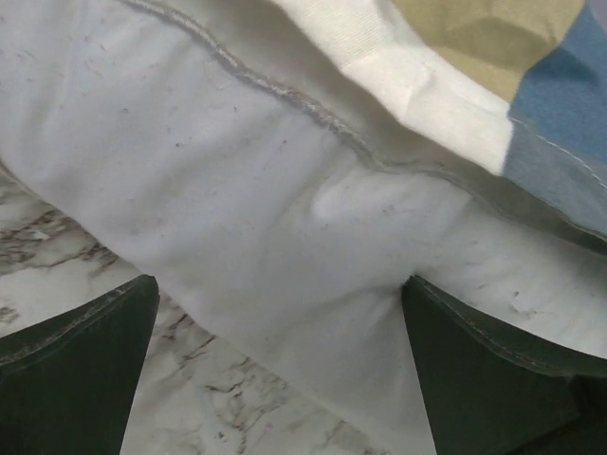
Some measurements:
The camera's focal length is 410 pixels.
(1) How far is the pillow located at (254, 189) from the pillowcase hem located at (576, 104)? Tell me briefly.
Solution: approx 9.9cm
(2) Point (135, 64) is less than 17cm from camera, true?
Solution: Yes.
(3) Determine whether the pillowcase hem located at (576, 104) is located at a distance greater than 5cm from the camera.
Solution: Yes.
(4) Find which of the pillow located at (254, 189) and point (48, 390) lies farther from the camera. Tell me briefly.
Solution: The pillow located at (254, 189) is deeper.
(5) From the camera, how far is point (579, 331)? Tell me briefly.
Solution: 13.9cm.
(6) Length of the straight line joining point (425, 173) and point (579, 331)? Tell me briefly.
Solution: roughly 7.9cm
